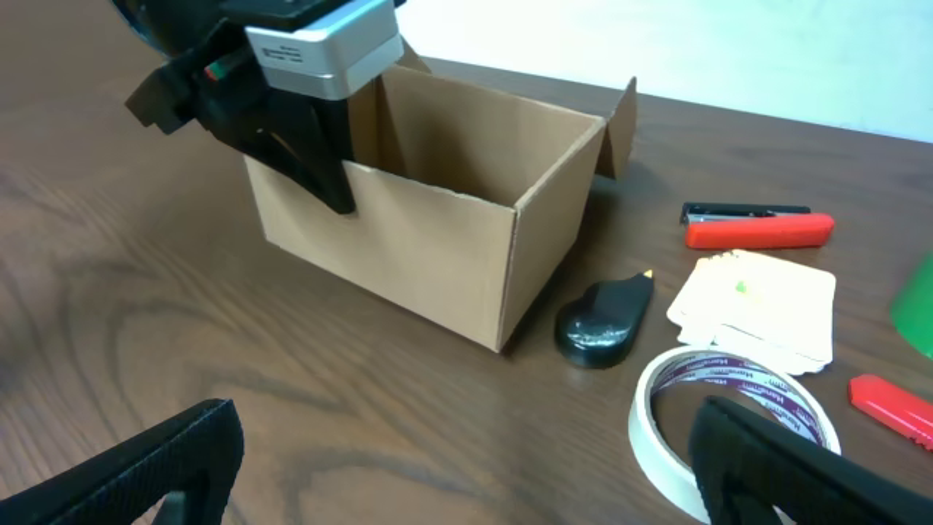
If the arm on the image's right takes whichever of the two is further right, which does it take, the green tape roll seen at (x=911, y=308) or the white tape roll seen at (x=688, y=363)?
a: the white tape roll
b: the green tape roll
b
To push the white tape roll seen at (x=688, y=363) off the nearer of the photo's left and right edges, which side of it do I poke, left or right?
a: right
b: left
b
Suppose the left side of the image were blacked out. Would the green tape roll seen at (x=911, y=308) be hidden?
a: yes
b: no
b
